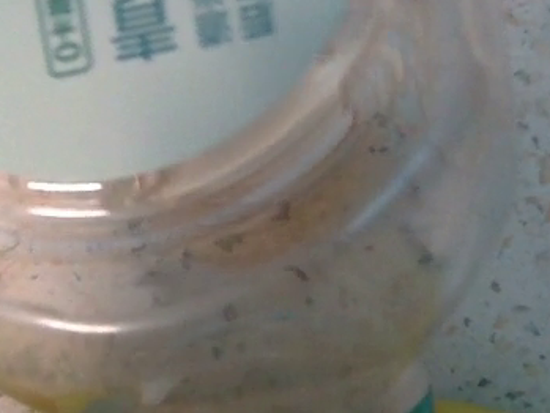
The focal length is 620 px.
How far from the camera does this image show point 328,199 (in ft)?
0.300

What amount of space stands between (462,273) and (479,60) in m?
0.032

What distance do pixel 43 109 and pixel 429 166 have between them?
6.0 centimetres

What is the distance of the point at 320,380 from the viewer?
2.70 inches

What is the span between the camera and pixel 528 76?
0.304 ft

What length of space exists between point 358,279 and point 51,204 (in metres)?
0.047

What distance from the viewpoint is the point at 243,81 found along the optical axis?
92mm

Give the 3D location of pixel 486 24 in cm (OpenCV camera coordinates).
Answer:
(3.2, -2.8, 9.3)

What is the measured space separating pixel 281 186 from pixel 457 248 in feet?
0.093

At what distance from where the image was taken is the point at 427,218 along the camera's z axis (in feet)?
0.308

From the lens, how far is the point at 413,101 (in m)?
0.095

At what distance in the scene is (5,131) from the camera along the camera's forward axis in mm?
94

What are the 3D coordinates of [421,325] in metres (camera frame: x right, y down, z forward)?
(0.022, 0.018, 0.092)

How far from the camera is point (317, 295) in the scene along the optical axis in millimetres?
88

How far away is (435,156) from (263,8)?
0.113ft

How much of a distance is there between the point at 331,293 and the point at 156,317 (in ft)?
0.082

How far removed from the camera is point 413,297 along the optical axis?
0.304 feet

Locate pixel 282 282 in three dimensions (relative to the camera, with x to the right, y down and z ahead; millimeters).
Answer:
(1, 11, 87)
